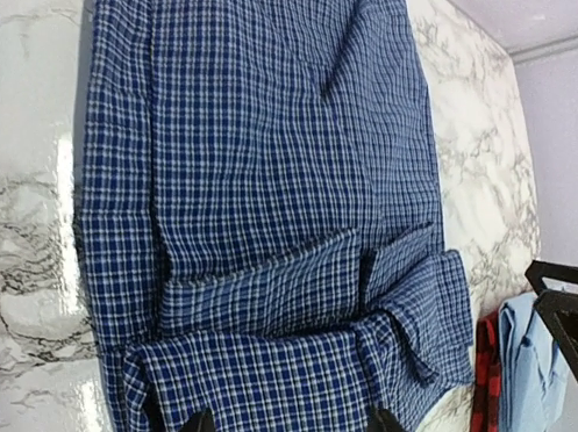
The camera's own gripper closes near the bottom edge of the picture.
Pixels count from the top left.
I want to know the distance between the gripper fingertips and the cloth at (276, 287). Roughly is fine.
10 cm

